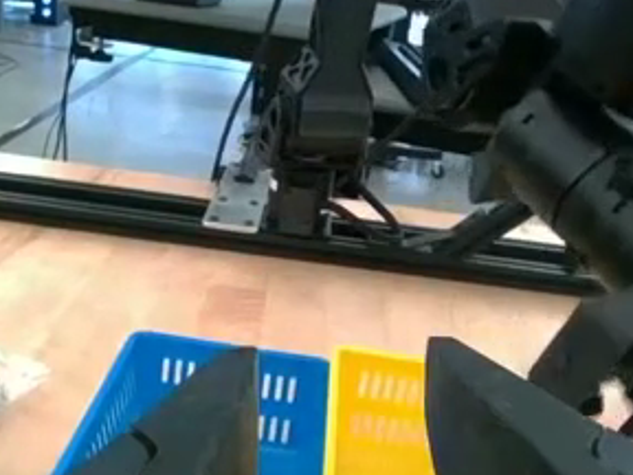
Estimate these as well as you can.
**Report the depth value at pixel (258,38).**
103.2cm

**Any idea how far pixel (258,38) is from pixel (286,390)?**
74.3cm

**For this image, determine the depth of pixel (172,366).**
39.3cm

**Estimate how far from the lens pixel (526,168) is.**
31.8cm

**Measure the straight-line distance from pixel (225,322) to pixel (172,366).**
13.1cm

